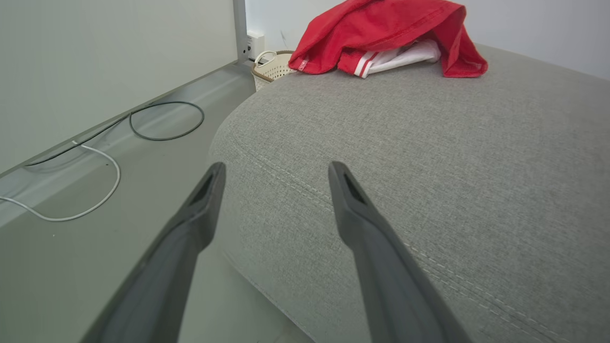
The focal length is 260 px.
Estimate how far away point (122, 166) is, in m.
0.625
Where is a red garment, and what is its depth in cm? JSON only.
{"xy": [388, 17], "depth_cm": 28.7}
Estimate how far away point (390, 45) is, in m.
0.289
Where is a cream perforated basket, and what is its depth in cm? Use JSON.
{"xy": [272, 69], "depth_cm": 82.8}
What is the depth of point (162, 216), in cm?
51.6
